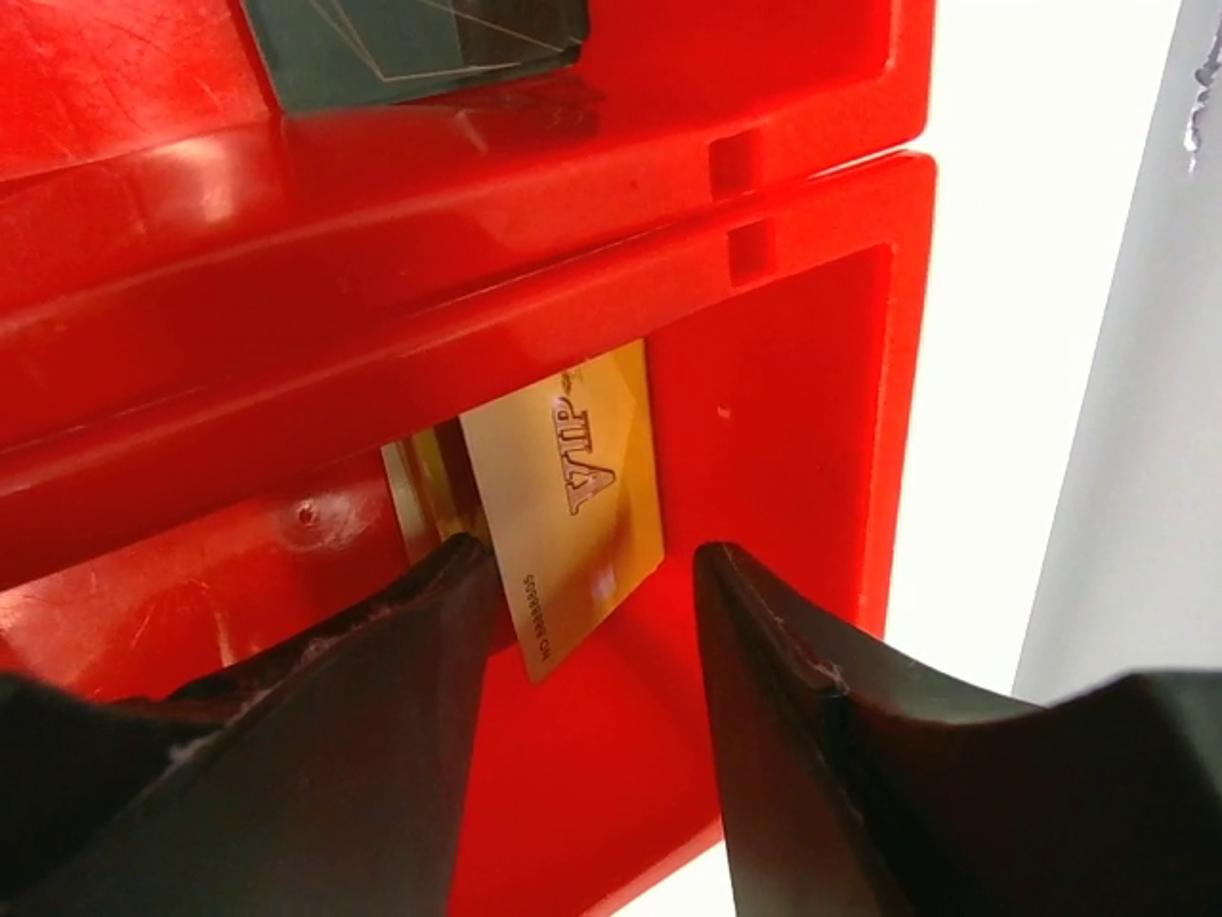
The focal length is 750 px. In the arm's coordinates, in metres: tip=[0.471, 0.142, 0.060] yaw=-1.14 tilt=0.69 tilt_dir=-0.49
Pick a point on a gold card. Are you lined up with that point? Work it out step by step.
Gold card: pixel (562, 447)
Where the gripper would land if it went straight down: (554, 511)
Error right in the picture ≈ 0.004 m
Error up in the picture ≈ 0.014 m
Picture right, in the arm's axes = (cos(yaw), sin(yaw)) = (cos(-1.14), sin(-1.14)) = (0.418, -0.909)
Picture up, in the arm's axes = (-sin(yaw), cos(yaw)) = (0.909, 0.418)
Move = error right × picture right + error up × picture up = 0.004 × (0.418, -0.909) + 0.014 × (0.909, 0.418) = (0.014, 0.002) m
Goal = tip + move = (0.471, 0.142) + (0.014, 0.002) = (0.485, 0.144) m
Distance to move = √(0.014² + 0.002²) = 0.014 m
Lined up (within 0.02 m)? 0.014 < 0.02, so yes
